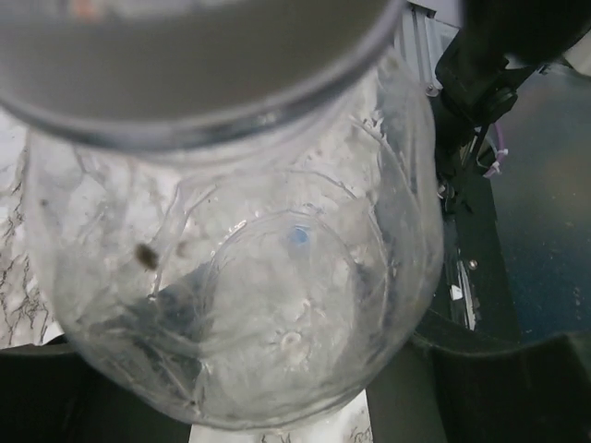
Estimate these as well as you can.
1. Depth of the point at (478, 299) from the viewer?
(1) 0.194 m
(2) 0.274 m
(3) 0.388 m
(4) 0.548 m
3
2. depth of the point at (428, 27) relative to the point at (468, 305), how much more
(1) 0.249 m
(2) 0.130 m
(3) 0.068 m
(4) 0.477 m
1
3. I'm trying to figure out if the point at (540, 125) or the point at (573, 233) is closer to the camera. Which?
(1) the point at (540, 125)
(2) the point at (573, 233)
2
4. Tell me the distance from the camera to the point at (424, 65).
(1) 0.572 m
(2) 0.356 m
(3) 0.221 m
1
5. How far away from the viewer does the point at (84, 418) sit?
(1) 0.032 m
(2) 0.250 m
(3) 0.126 m
(4) 0.064 m
4
6. How much is the distance from the point at (428, 27) to the point at (424, 65)?
(1) 0.072 m
(2) 0.113 m
2
